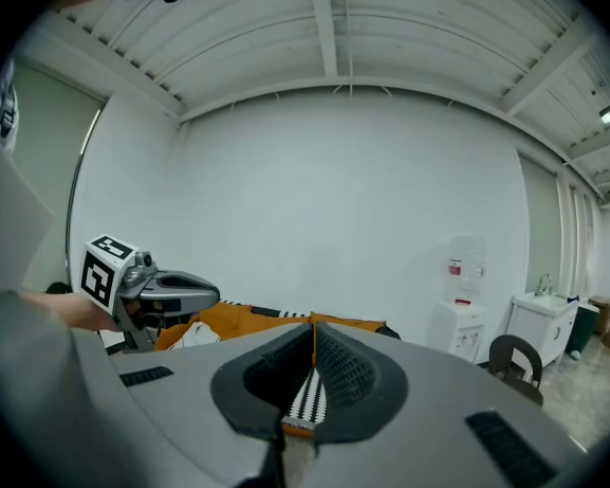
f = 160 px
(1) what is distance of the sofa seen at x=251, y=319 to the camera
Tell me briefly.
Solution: 122.7 centimeters.
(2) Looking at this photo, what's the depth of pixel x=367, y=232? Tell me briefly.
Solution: The camera is 126.0 centimeters from pixel x=367, y=232.
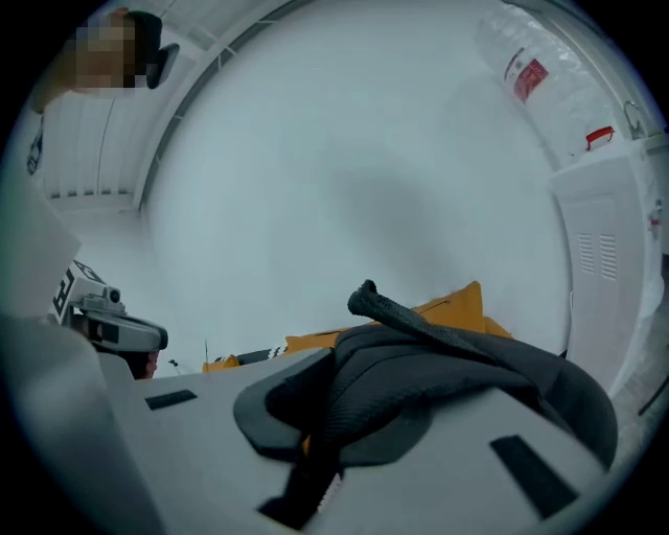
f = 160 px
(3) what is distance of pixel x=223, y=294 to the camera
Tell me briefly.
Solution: 82.7 centimeters.
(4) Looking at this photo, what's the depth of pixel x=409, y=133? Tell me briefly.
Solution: The camera is 39.1 centimeters from pixel x=409, y=133.
